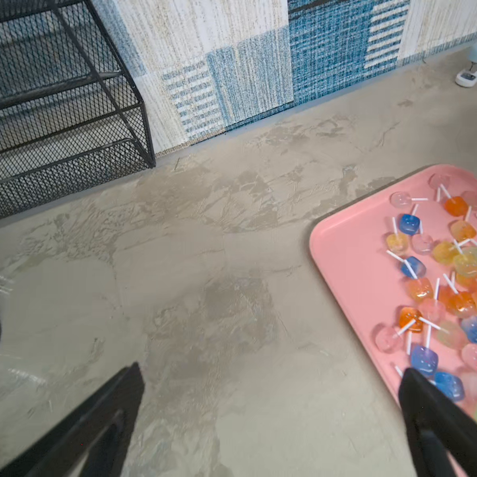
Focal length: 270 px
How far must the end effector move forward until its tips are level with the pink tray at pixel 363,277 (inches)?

6.8in

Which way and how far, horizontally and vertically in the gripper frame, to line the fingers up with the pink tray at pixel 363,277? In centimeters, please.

right by 10.0cm, then down by 8.2cm

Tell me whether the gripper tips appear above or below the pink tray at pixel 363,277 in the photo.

below

